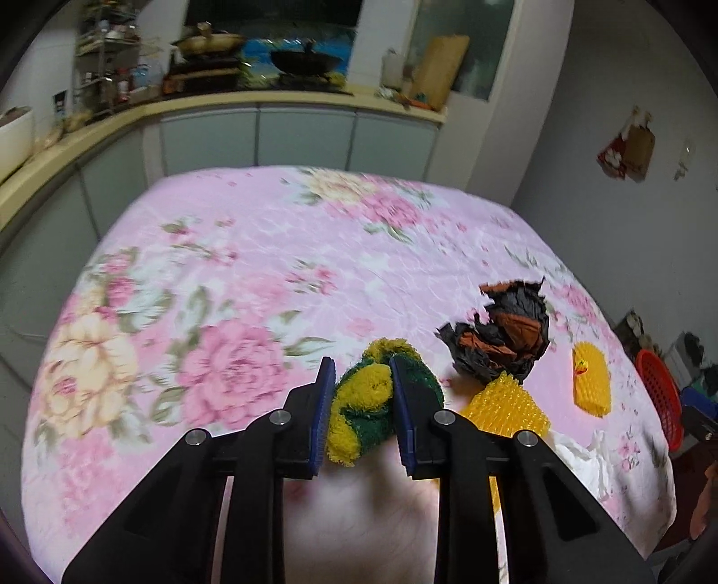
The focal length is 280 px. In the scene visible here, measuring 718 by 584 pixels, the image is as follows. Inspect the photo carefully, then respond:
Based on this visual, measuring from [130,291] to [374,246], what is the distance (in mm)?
238

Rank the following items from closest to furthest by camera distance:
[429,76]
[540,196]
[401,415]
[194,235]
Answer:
[401,415] → [194,235] → [429,76] → [540,196]

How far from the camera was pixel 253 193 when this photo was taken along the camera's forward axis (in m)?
0.302

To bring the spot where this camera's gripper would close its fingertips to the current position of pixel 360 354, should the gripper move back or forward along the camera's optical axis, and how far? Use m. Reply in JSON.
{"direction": "forward", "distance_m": 0.058}

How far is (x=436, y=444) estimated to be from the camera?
66mm

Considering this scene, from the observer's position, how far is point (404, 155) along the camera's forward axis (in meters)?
1.067

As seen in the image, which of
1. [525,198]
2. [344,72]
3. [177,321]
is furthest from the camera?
[525,198]

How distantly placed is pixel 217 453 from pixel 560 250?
8.132 feet

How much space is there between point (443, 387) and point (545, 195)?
7.940ft

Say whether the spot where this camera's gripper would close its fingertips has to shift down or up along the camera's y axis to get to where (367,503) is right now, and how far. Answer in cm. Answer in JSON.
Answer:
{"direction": "down", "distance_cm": 7.6}

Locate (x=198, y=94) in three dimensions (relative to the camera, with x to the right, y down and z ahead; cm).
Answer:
(-57.2, -72.9, 66.2)

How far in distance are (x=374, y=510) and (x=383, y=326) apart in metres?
0.132

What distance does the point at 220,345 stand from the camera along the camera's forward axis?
6.69 inches

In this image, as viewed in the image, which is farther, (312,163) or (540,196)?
(540,196)

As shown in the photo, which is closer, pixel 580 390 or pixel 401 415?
pixel 401 415

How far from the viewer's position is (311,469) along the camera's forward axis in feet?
0.199

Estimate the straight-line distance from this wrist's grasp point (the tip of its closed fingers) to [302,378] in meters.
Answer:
0.053

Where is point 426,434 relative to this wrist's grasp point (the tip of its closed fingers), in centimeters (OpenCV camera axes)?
(1.9, 0.3, -6.1)

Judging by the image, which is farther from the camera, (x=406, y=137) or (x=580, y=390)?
(x=406, y=137)

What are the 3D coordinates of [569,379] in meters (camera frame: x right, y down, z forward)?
(0.205, 0.078, 0.202)

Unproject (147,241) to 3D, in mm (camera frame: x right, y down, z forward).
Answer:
(-212, -58, 215)

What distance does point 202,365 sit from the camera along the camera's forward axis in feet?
0.513

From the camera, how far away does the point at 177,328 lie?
16.9 centimetres

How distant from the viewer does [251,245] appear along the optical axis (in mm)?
244

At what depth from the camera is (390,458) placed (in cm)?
14.0

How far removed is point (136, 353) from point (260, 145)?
0.943m

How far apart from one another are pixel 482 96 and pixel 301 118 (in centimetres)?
67.8
